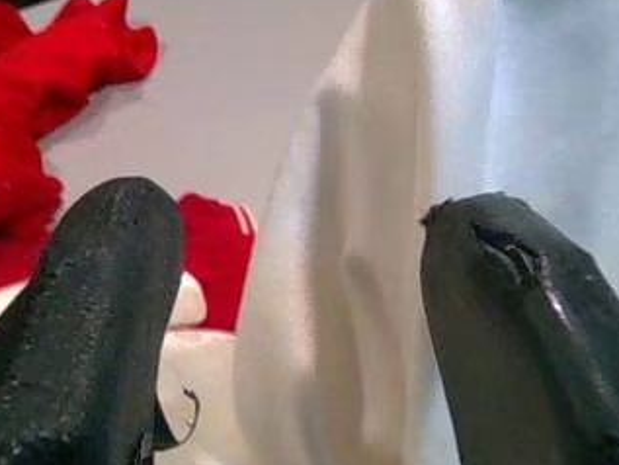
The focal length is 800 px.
<question>Please report the distance between the lens and the white shirt @ [618, 84]. A rough figure will do.</question>
<answer>0.13 metres</answer>
<question>Please report the distance between the lens and point [332, 77]. A rough figure will do.</question>
<answer>0.15 metres</answer>
<question>Please report the distance between the lens and point [82, 450]. A rough figure will do.</question>
<answer>0.06 metres</answer>
<question>Please report the distance between the lens and point [301, 395]. A rough figure will do.</question>
<answer>0.15 metres</answer>
<question>Please report the distance between the lens and point [18, 319]. A rough figure will do.</question>
<answer>0.07 metres</answer>
<question>Please report the distance between the lens and point [446, 231]. A rough figure will do.</question>
<answer>0.09 metres</answer>
<question>Could you estimate how far point [145, 321] is from the camera? A rough figure will do.</question>
<answer>0.08 metres</answer>
<question>Camera-to-point [471, 116] range? A rough figure will do.</question>
<answer>0.12 metres</answer>
